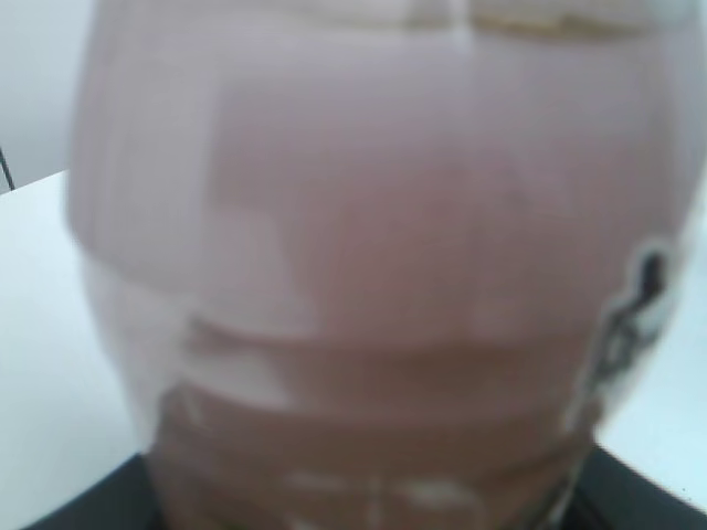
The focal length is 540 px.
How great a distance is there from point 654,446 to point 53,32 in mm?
435

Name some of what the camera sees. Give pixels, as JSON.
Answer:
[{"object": "bottle", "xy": [376, 221]}]

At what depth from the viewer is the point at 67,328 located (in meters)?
0.251

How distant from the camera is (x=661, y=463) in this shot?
18.9cm

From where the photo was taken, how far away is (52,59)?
1.299 feet

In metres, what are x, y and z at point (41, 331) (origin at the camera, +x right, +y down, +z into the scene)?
(-0.142, 0.039, 0.249)

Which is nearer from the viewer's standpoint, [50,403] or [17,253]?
[50,403]

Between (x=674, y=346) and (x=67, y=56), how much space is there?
0.424 metres

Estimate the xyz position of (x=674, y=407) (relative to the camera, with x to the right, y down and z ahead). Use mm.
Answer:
(122, 61, 209)

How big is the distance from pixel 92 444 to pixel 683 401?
0.223m

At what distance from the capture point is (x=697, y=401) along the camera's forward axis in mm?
211

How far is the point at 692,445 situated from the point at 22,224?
35.0cm

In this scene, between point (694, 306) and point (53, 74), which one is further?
point (53, 74)

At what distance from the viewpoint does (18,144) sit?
41.2 cm

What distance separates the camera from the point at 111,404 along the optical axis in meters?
0.216

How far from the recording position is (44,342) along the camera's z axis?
0.243 meters

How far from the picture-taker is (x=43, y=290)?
273 millimetres
